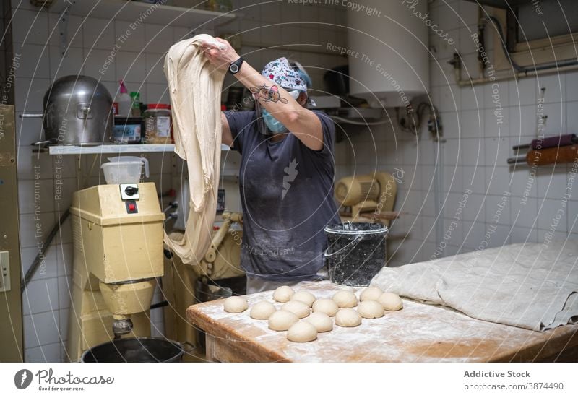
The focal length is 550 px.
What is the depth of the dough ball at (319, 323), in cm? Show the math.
Edges: (312, 312), (330, 331)
Physical size ≈ 6.4 cm
Apparent size = √((330 − 312)² + (331 − 312)²) = 26 px
Distance = focal length × physical size ÷ apparent size = 550 × 6.4 ÷ 26 = 135.4 cm
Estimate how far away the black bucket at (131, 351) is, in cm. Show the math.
Edges: (83, 354), (183, 353)
Physical size ≈ 33.9 cm
Apparent size = √((183 − 83)² + (354 − 353)²) = 100 px
Distance = focal length × physical size ÷ apparent size = 550 × 33.9 ÷ 100 = 186.4 cm
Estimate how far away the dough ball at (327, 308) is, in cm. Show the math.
Edges: (313, 303), (338, 309)
Physical size ≈ 7.1 cm
Apparent size = √((338 − 313)² + (309 − 303)²) = 26 px
Distance = focal length × physical size ÷ apparent size = 550 × 7.1 ÷ 26 = 150.2 cm
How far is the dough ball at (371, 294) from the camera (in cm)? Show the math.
Edges: (360, 293), (382, 293)
Physical size ≈ 6.6 cm
Apparent size = 382 − 360 = 22 px
Distance = focal length × physical size ÷ apparent size = 550 × 6.6 ÷ 22 = 165.0 cm
